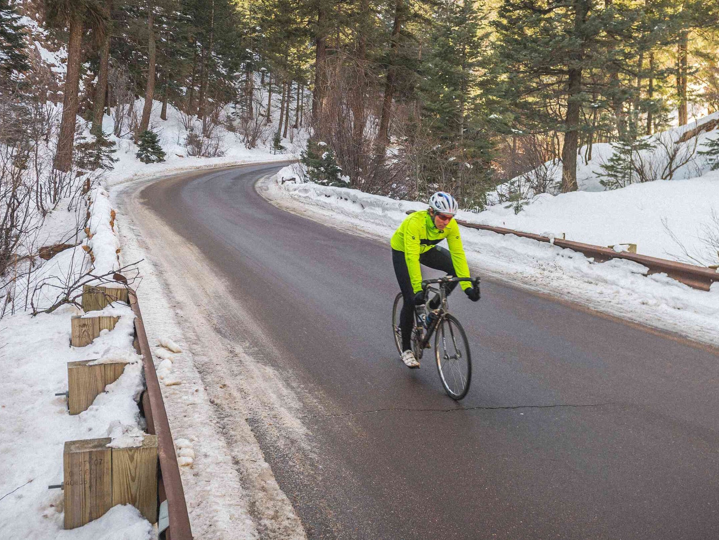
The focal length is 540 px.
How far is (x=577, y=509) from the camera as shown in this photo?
3.19 m

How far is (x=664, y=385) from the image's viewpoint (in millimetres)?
4758

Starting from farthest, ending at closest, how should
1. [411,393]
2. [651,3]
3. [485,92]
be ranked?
[651,3]
[485,92]
[411,393]

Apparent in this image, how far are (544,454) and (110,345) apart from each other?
133 inches

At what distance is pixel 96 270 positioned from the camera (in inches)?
247

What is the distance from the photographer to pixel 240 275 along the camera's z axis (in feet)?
28.5

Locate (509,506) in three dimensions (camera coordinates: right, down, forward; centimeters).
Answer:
(92, 145, 324)

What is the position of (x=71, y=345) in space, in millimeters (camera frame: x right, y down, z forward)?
(-2400, 628, 4715)

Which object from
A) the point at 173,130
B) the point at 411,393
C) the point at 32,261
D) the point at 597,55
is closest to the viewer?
the point at 411,393

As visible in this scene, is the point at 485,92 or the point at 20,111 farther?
the point at 485,92

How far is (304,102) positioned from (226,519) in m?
58.7

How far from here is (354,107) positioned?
18598 millimetres

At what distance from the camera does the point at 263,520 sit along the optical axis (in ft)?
10.3

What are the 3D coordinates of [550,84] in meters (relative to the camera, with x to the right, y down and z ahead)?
(5.92, -5.75, 16.28)

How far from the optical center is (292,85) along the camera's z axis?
71627 millimetres

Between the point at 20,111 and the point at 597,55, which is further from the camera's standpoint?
the point at 597,55

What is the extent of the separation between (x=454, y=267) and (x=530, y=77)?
13.4 m

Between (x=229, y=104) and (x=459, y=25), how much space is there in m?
50.4

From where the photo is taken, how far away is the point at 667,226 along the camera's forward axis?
11154 mm

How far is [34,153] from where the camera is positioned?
12.1 m

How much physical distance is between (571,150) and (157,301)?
14.0m

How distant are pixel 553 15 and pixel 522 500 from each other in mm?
18251
